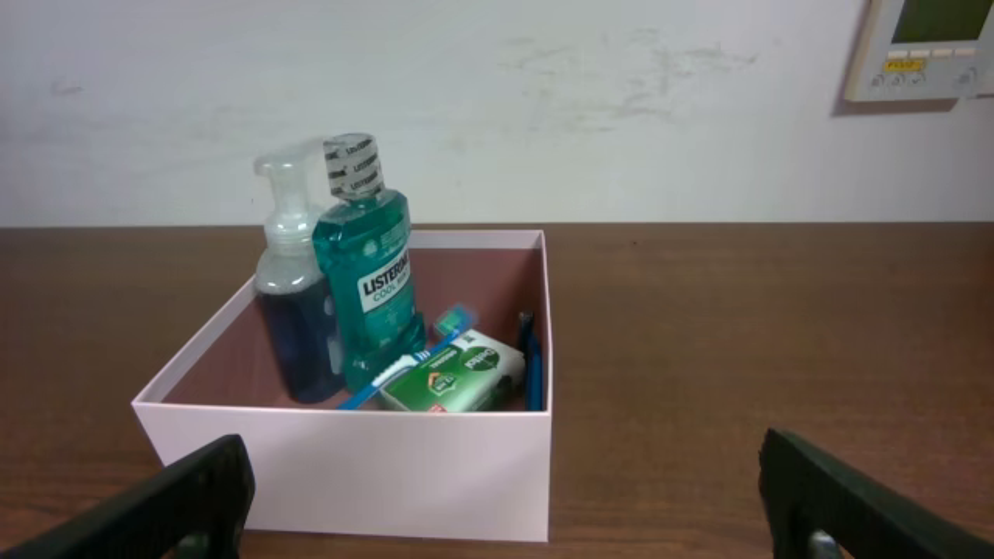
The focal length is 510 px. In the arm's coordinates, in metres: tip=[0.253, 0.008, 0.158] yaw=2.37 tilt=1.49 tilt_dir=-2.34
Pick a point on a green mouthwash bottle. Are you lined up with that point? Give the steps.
Green mouthwash bottle: at (364, 227)
Going straight down, the gripper lands: below the picture
Gap right in the picture ~ -0.079 m
Gap up in the picture ~ 0.212 m
Picture right, in the arm's axes = (cos(yaw), sin(yaw)) = (cos(2.37), sin(2.37)) = (-0.717, 0.697)
Picture up, in the arm's axes = (-sin(yaw), cos(yaw)) = (-0.697, -0.717)
Move = gap right * picture right + gap up * picture up = -0.079 * (-0.717, 0.697) + 0.212 * (-0.697, -0.717) = (-0.091, -0.207) m
New position = tip + move = (0.253, 0.008) + (-0.091, -0.207) = (0.162, -0.199) m
Length of the move = sqrt((-0.091)**2 + (-0.207)**2) = 0.226 m
Lined up (within 0.02 m)? 0.226 >= 0.02, so no
